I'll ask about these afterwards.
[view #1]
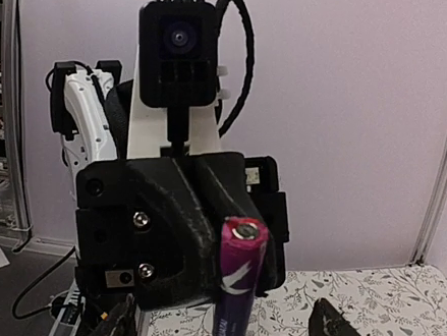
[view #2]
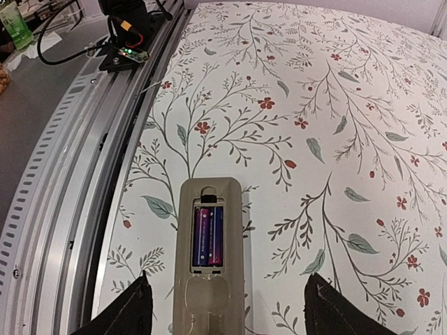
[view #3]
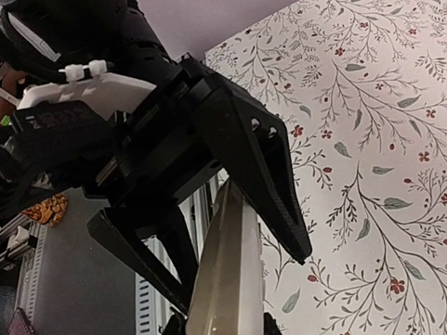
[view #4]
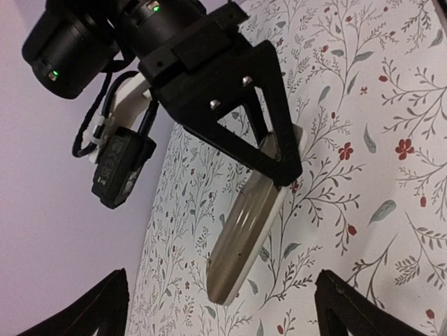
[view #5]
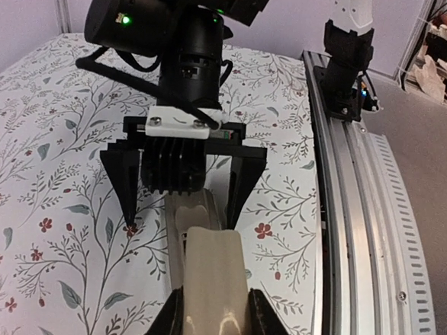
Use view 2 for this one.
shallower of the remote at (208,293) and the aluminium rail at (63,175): the remote
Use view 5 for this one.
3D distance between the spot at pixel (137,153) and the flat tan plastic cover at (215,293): 153 millimetres
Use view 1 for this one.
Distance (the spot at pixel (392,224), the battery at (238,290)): 869 millimetres
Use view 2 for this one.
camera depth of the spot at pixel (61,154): 236 millimetres
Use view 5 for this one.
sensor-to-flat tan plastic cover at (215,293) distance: 85 millimetres
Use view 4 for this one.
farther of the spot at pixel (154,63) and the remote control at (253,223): the remote control at (253,223)
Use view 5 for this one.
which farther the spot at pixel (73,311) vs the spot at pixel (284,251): the spot at pixel (284,251)
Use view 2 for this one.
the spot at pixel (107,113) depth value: 268 millimetres
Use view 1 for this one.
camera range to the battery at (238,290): 78 millimetres
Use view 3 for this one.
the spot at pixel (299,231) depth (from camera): 137 millimetres
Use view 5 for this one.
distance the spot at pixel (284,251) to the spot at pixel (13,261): 275 millimetres
